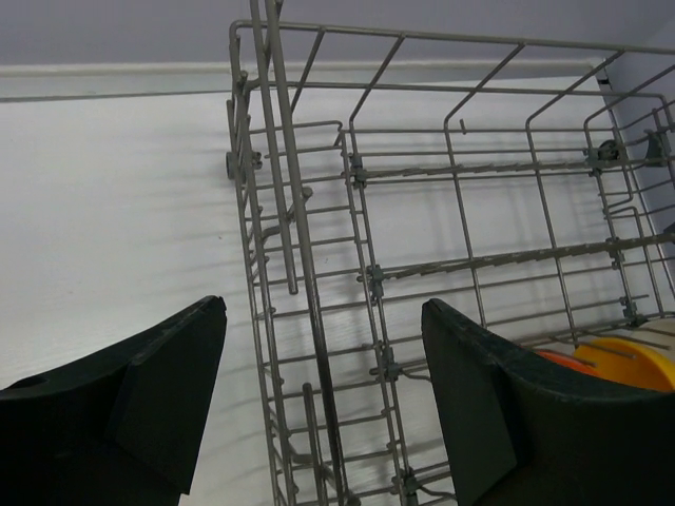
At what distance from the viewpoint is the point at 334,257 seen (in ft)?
1.305

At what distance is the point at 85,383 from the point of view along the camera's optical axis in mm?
72

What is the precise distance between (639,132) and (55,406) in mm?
622

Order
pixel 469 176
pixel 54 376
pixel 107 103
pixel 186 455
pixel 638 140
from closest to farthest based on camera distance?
pixel 54 376, pixel 186 455, pixel 107 103, pixel 469 176, pixel 638 140

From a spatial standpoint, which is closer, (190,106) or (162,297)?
(162,297)

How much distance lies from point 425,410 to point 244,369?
175 mm

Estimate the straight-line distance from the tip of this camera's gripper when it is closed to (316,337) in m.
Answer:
0.016

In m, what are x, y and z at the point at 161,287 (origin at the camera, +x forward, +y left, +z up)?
(0.364, 0.158, -0.025)

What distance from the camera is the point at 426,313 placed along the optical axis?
0.144m

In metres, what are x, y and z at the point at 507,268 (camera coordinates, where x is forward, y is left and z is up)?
(0.459, -0.186, -0.011)

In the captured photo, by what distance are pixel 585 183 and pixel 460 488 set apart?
502 millimetres

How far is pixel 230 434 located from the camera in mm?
355

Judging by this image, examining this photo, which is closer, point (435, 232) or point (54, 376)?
point (54, 376)

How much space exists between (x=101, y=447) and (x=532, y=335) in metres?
0.447

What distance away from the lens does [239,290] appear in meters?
0.383

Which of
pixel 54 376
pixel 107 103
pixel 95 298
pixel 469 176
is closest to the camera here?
pixel 54 376

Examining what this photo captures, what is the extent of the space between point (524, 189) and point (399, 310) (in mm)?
218

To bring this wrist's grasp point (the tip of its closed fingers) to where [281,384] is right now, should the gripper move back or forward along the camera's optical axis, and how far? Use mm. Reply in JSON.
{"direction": "forward", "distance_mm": 192}

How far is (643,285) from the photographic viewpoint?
48.3 cm

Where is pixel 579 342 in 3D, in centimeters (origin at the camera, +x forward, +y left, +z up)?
(40.6, -23.7, -8.3)

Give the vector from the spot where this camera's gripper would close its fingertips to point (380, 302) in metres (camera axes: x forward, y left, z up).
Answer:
(0.240, -0.043, -0.025)

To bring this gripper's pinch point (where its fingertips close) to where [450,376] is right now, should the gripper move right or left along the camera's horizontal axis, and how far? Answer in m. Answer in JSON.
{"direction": "right", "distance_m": 0.036}

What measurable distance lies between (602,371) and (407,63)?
0.387 meters

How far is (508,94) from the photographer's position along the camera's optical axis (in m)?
0.504

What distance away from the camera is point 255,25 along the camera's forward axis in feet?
0.689

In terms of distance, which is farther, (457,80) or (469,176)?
(457,80)

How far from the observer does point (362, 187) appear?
1.331 ft
